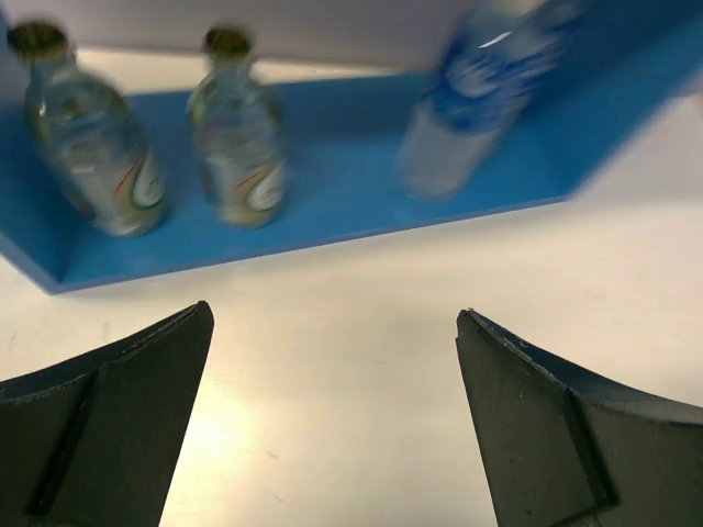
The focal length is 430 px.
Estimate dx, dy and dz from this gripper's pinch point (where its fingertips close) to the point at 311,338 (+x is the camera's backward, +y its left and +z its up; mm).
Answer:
(-210, 26, -43)

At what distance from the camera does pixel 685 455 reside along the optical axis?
4.9 cm

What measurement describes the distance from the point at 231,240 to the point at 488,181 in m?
0.271

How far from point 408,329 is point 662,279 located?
0.292m

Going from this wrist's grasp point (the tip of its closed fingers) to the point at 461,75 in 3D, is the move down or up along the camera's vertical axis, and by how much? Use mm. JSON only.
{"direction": "up", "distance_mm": 152}

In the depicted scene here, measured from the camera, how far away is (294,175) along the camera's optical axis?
42.0 centimetres

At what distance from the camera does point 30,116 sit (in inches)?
9.89

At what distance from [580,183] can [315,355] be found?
1.060ft

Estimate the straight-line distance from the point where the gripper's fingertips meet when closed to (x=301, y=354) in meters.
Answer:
0.213

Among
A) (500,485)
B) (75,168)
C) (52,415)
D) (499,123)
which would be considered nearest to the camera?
(52,415)

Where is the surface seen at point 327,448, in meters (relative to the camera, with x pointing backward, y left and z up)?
(-0.324, 0.017, -0.138)

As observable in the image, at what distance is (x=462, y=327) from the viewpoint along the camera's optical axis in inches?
5.69

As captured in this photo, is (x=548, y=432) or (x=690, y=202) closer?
(x=548, y=432)

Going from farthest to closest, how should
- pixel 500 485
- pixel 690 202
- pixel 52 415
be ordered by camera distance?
pixel 690 202, pixel 500 485, pixel 52 415

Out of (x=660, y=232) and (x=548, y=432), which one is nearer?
(x=548, y=432)

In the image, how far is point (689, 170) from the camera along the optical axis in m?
0.535

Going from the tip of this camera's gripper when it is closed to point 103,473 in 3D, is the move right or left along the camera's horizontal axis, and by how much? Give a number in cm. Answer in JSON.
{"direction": "left", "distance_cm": 4.4}

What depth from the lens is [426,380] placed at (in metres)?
0.359

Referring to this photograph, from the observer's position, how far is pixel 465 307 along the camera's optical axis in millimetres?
395

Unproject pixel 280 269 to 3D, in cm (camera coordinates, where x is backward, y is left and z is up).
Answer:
(-38.2, 6.1, -0.3)

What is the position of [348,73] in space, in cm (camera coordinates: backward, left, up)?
(-50.7, 0.1, 22.9)

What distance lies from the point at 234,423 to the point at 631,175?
20.47 inches

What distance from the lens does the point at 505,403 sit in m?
0.102

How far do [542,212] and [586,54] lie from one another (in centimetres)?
15.6

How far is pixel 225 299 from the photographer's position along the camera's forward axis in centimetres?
36.2

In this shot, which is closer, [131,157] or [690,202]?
[131,157]

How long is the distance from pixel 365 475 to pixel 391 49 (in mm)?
455
